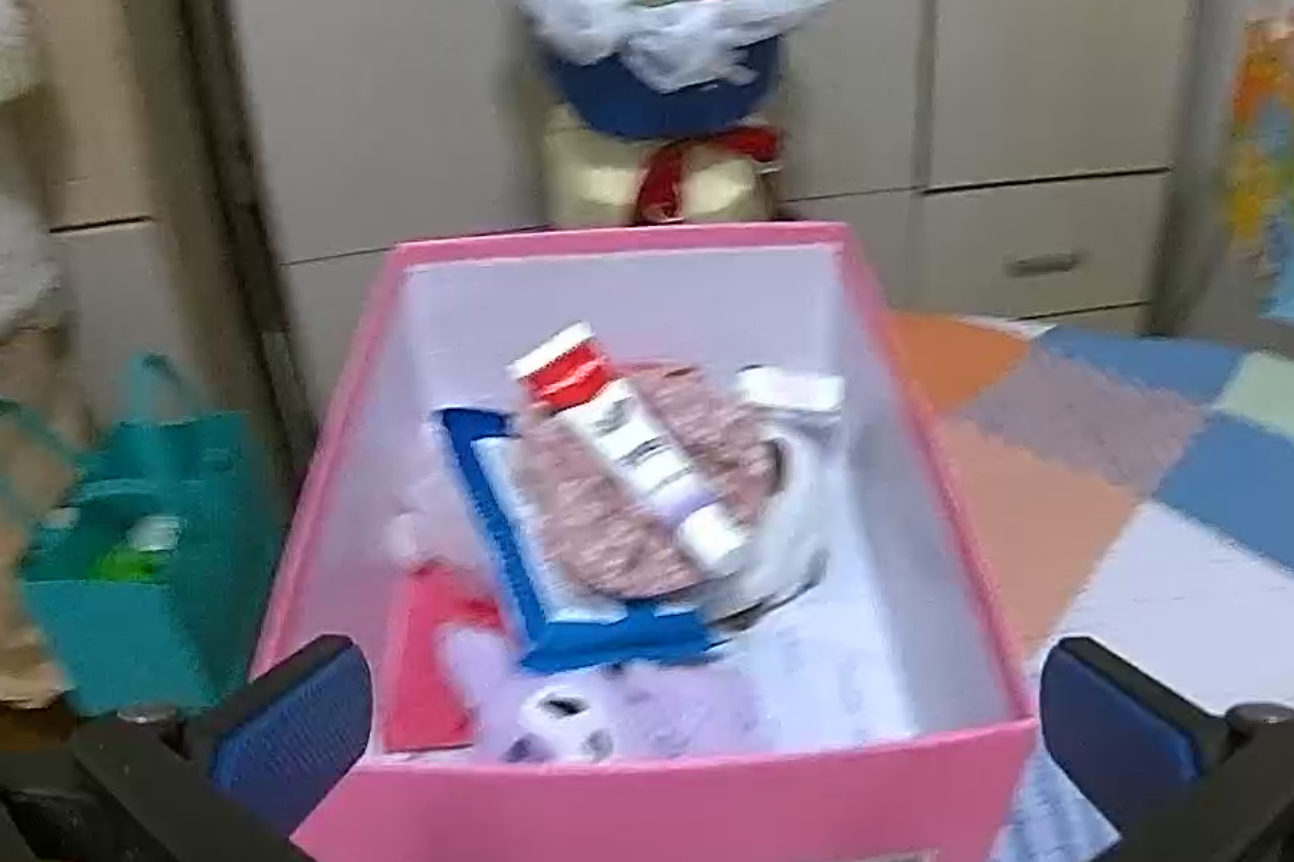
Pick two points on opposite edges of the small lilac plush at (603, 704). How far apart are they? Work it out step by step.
Physical size ~ 10.3 cm
Opposite edges: (458, 692), (759, 717)
Size in the image = sqrt((759 - 458)**2 + (717 - 692)**2) = 302 px
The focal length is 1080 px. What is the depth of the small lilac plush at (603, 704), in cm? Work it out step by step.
Distance from the camera = focal length * physical size / size in the image = 1080 * 10.3 / 302 = 36.8 cm
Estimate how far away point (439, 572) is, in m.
0.430
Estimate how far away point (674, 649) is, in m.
0.379
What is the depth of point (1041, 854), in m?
0.329
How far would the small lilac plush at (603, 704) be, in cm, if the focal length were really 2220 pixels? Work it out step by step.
Distance from the camera = focal length * physical size / size in the image = 2220 * 10.3 / 302 = 75.7 cm
